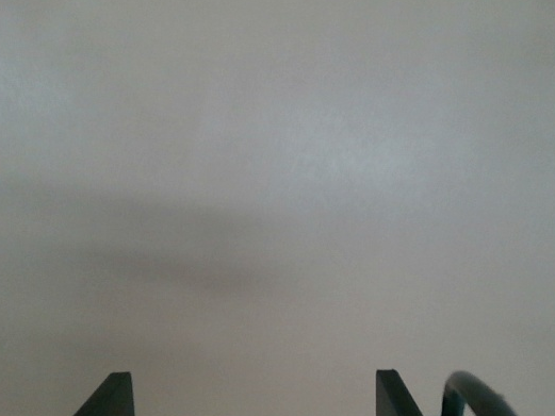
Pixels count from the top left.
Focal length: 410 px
Determine whether the surface at (39, 366) is located at a distance greater than 30 cm from the camera. Return a boolean.
True
Range to the surface at (547, 45)? Tell me briefly.
The camera is 57.8 cm from the surface at (547, 45).
What is the distance between the camera and the surface at (516, 271)? Tell me briefly.
It's 60.3 cm away.
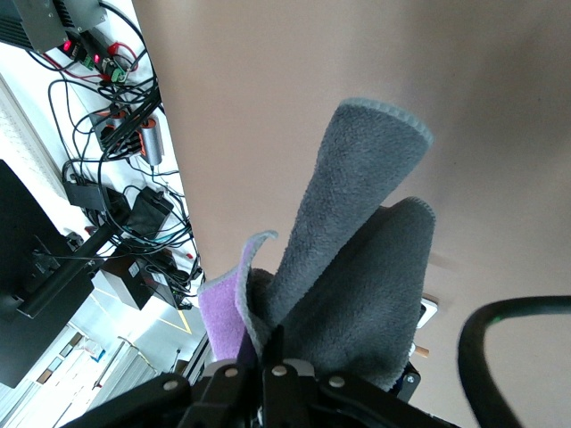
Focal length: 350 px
Determine whether the surface at (247, 271) is located at a distance greater than 9 cm from the camera. Return a boolean.
True
Range to the surface at (107, 144)? Tell me briefly.
The camera is 65.8 cm from the surface at (107, 144).
What is the distance between the camera and the surface at (437, 61)? Tell me briefly.
It's 38.0 cm away.
